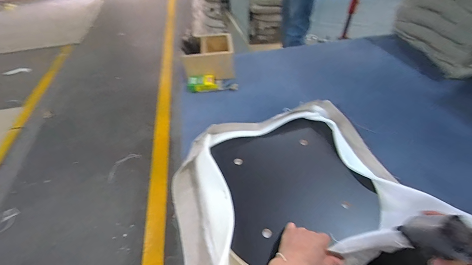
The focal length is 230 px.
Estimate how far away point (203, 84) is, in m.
1.01
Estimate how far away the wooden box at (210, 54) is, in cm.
108.8
